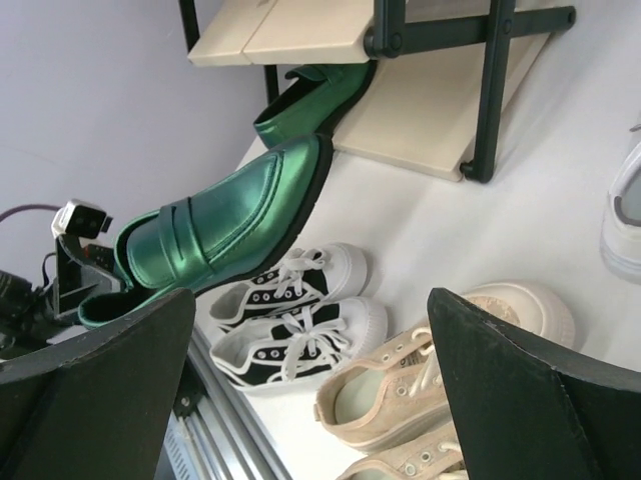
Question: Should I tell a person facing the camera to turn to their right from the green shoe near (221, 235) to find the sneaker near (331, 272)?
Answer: no

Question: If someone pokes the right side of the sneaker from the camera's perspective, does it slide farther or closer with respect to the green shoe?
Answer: closer

